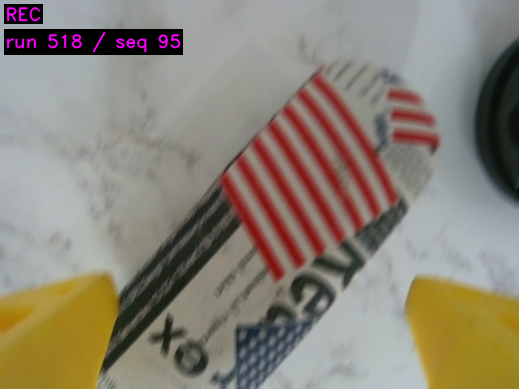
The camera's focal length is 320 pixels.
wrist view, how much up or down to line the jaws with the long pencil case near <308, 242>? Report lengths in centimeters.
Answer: Up by 0.9 cm.
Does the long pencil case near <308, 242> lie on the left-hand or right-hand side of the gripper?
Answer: Right.
